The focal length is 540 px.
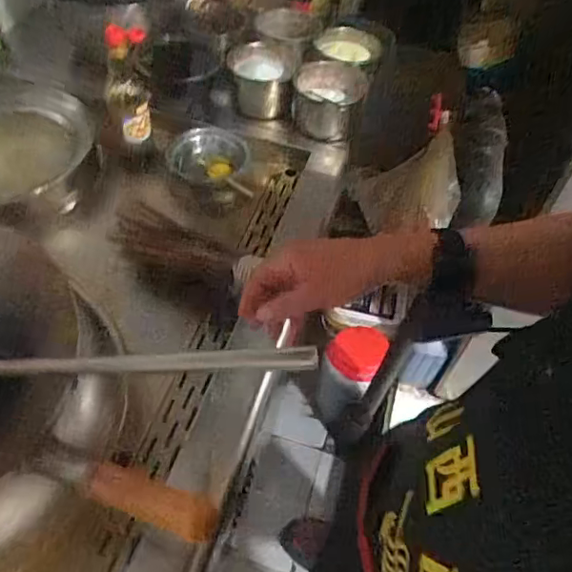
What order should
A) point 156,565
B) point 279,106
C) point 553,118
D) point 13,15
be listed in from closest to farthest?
point 156,565 < point 553,118 < point 279,106 < point 13,15

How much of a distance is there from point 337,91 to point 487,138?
0.308 metres

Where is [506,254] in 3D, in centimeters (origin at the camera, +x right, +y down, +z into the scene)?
(19.6, -2.9, 48.3)

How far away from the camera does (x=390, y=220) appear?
0.972 m

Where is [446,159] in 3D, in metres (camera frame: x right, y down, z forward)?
(0.262, -0.207, 0.883)

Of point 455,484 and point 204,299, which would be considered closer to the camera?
point 455,484

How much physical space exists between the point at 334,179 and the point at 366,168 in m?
0.070

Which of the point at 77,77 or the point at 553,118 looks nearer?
the point at 553,118

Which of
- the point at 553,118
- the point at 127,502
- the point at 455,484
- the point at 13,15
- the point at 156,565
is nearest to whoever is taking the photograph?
the point at 455,484

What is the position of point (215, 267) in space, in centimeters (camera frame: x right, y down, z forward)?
(-9.9, -2.7, 76.6)

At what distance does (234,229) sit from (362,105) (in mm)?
320

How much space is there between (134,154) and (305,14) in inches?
17.58

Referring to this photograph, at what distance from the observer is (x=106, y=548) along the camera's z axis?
1.975 ft

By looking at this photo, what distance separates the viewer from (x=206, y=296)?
79.9 cm

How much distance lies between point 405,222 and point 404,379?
0.462 m

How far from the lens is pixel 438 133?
2.799ft

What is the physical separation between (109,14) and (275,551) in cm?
116.4

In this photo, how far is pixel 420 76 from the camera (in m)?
1.080

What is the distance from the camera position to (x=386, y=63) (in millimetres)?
1023

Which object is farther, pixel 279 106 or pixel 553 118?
pixel 279 106

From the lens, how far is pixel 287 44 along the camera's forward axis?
986 mm

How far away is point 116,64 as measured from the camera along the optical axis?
0.846 m

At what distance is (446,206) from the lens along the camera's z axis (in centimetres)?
95.5
